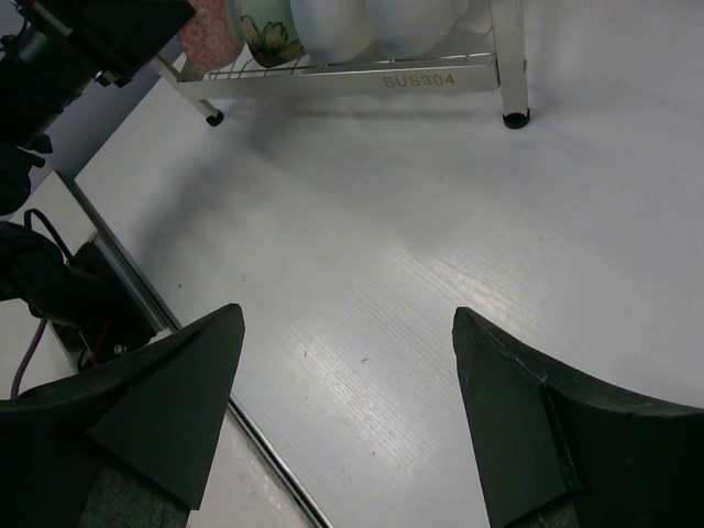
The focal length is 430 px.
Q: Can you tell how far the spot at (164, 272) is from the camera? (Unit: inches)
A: around 19.9 inches
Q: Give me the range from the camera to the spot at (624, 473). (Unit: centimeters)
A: around 5.5 centimeters
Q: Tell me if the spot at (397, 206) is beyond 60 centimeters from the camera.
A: no
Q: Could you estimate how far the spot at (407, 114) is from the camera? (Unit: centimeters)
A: around 44.8 centimeters
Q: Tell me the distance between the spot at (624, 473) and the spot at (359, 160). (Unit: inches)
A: around 16.5 inches
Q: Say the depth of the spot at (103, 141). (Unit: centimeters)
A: around 69.4 centimeters
